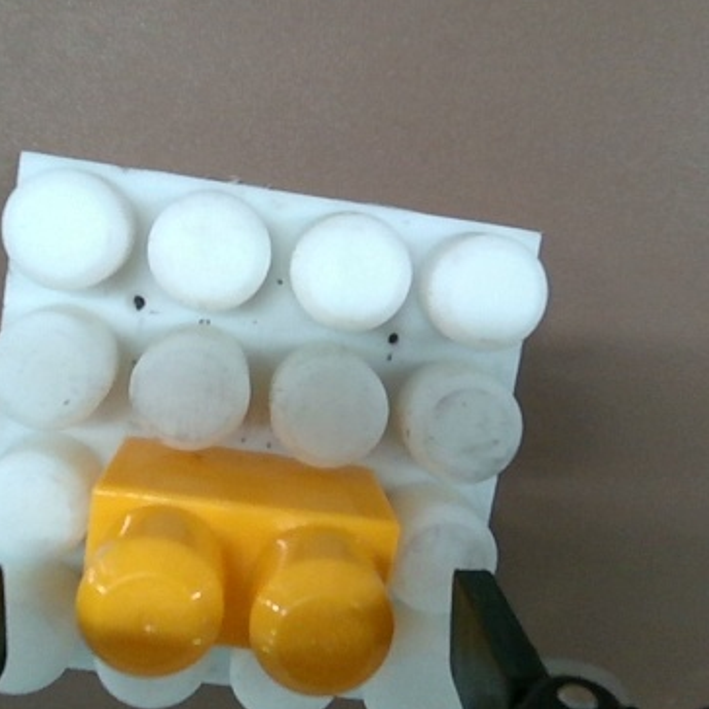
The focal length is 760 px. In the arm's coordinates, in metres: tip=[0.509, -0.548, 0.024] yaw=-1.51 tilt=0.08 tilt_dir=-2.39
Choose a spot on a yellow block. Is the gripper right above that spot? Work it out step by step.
Yellow block: pixel (236, 571)
Where the gripper would land: (231, 584)
Offset right in the image ≈ 0.002 m
Offset up in the image ≈ 0.009 m
Image right, in the arm's axes = (cos(yaw), sin(yaw)) = (cos(-1.51), sin(-1.51)) = (0.061, -0.998)
Image up, in the arm's axes = (-sin(yaw), cos(yaw)) = (0.998, 0.061)
Move = offset right * image right + offset up * image up = 0.002 * (0.061, -0.998) + 0.009 * (0.998, 0.061) = (0.009, -0.001) m
Target = tip + move = (0.509, -0.548) + (0.009, -0.001) = (0.518, -0.549) m
Length of the move = sqrt(0.009^2 + (-0.001)^2) = 0.009 m
Lined up (within 0.02 m)? 0.009 < 0.02, so yes
